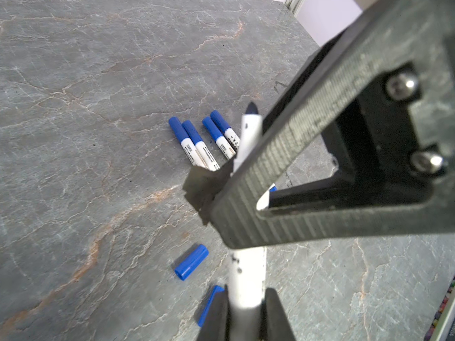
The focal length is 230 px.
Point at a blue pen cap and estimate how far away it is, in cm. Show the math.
Position in the image: (174, 123)
Edges: (171, 117), (184, 139)
Apparent size = √((184 - 171)² + (139 - 117)²) = 26 px
Physical size ≈ 3.3 cm
Depth = focal length × physical size / apparent size = 230 × 3.3 / 26 = 29.2 cm
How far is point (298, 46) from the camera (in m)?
0.55
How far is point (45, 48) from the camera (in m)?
0.28
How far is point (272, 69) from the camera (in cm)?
45.2
